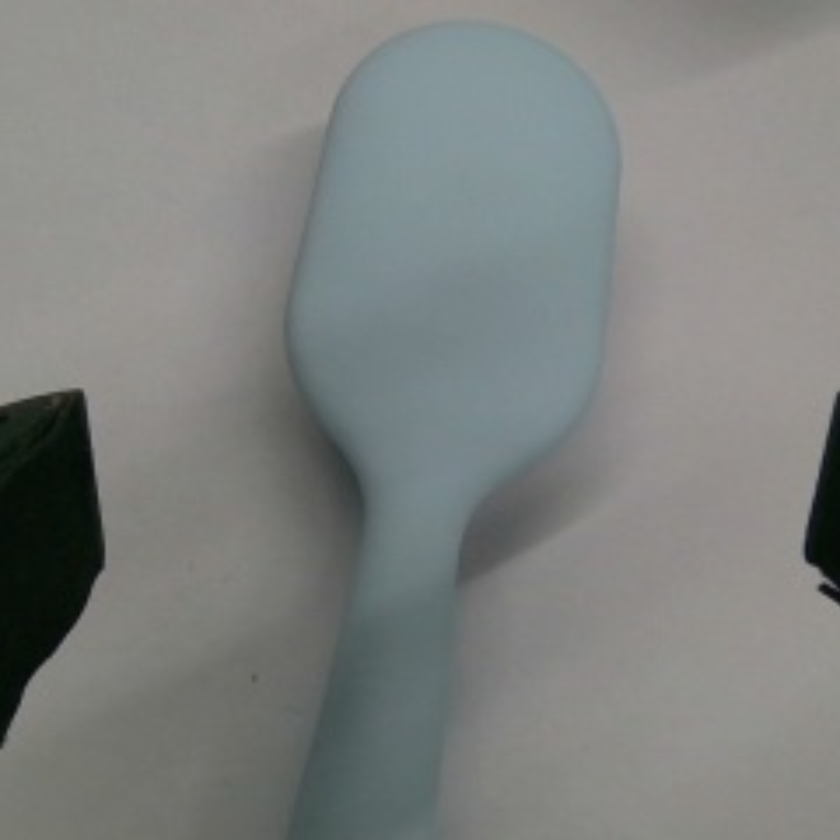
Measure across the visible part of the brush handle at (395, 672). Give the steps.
Physical span ≈ 2.3 cm
Edges: (332, 668), (451, 677)
Apparent span = √((451 - 332)² + (677 - 668)²) = 119 px
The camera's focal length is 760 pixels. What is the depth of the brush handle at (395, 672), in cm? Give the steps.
Depth = focal length · physical span / apparent span = 760 · 2.3 / 119 = 14.7 cm
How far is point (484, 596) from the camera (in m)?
0.18
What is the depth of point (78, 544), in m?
0.08
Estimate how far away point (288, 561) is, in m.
0.18
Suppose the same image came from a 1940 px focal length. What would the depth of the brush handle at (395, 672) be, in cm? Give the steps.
Depth = focal length · physical span / apparent span = 1940 · 2.3 / 119 = 37.5 cm
